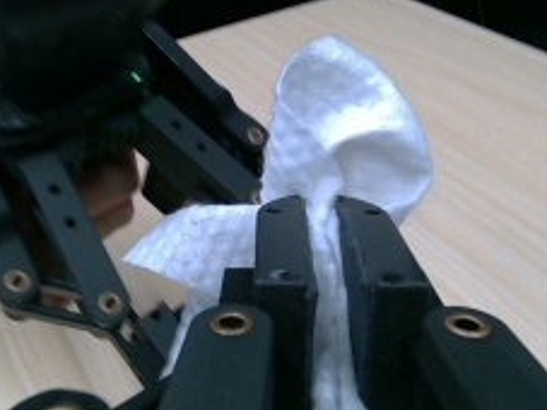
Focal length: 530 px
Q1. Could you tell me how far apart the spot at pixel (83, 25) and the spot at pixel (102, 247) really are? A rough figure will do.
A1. Roughly 0.05 metres.

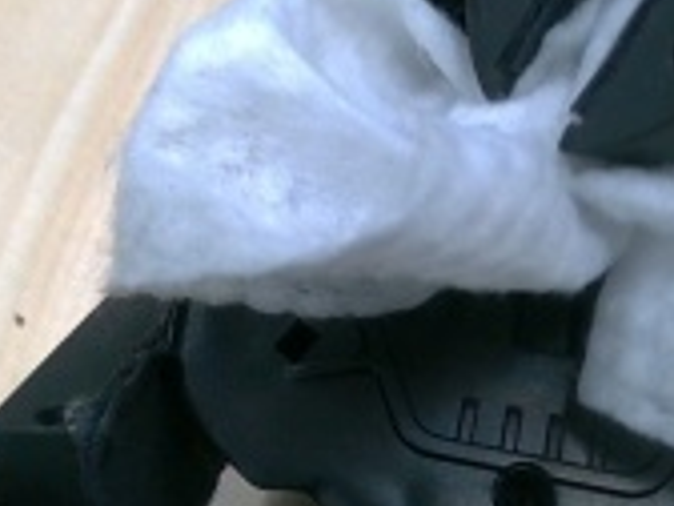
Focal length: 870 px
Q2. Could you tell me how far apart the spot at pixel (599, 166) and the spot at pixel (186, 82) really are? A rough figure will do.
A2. Roughly 0.03 metres.

